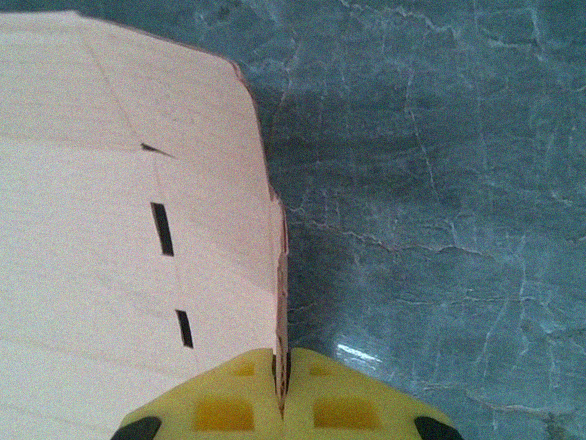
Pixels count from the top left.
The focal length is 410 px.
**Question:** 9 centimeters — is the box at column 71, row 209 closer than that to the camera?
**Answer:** nope

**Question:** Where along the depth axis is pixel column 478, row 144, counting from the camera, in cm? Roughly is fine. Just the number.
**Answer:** 13

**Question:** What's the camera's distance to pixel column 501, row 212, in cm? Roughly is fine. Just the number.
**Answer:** 13

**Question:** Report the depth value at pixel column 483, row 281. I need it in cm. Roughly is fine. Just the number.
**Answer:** 14

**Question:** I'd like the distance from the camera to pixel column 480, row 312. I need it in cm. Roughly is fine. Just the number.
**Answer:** 14

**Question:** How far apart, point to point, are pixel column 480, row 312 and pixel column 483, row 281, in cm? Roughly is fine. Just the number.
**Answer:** 1

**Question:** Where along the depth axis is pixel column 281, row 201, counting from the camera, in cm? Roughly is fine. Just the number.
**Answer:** 14

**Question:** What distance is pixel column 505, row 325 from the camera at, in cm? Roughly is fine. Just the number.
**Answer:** 14

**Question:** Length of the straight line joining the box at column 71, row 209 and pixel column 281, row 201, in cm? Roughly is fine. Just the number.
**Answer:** 8

